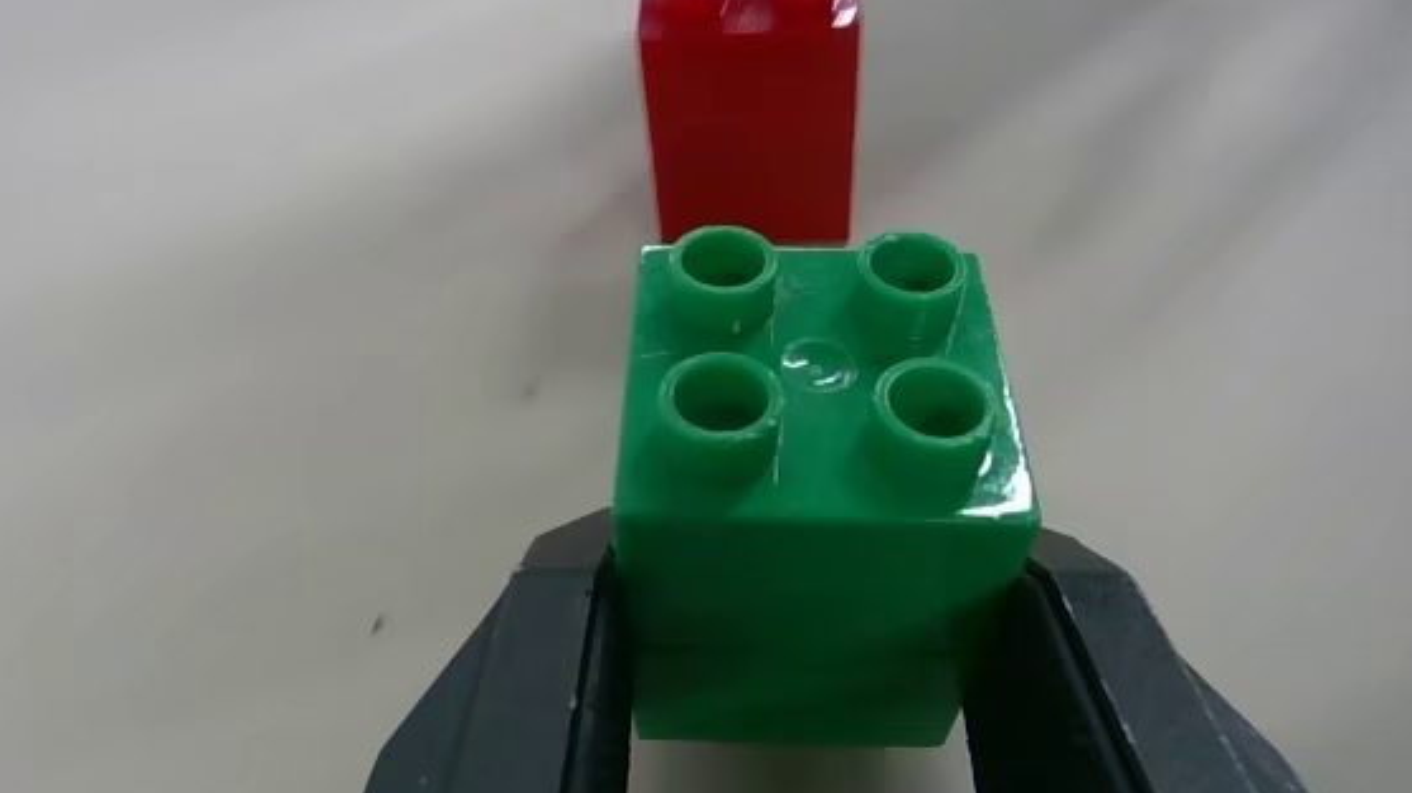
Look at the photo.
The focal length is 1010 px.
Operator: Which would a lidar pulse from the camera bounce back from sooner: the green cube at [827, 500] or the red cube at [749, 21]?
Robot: the green cube
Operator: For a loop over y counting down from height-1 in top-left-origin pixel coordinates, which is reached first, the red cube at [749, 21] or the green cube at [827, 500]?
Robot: the green cube
